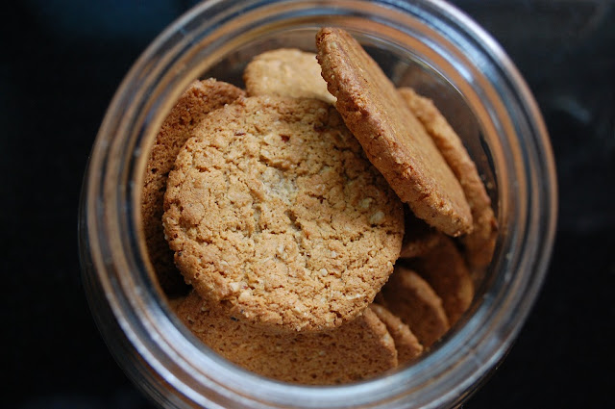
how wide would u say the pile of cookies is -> Maybe 100 millimeters.
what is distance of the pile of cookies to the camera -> Approximately 260 millimeters.
